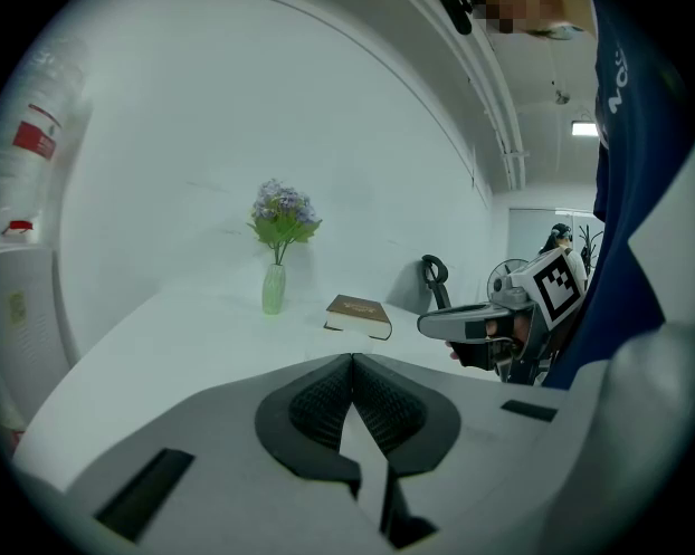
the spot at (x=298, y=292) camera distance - 58 centimetres.
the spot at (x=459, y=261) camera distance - 144 centimetres.
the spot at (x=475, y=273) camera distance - 186 centimetres.
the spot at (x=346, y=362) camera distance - 10 centimetres.
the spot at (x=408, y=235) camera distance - 90 centimetres.
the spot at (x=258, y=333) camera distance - 31 centimetres.
